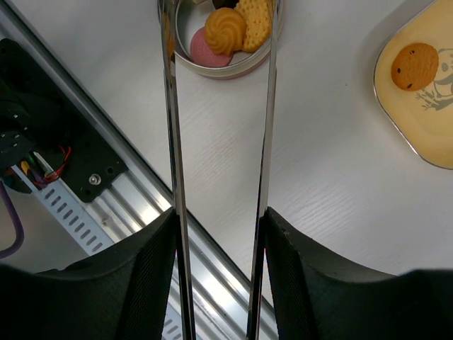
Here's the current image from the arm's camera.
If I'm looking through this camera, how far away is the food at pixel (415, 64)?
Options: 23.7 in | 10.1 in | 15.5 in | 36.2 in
10.1 in
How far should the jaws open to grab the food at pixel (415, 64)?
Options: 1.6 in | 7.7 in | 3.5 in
1.6 in
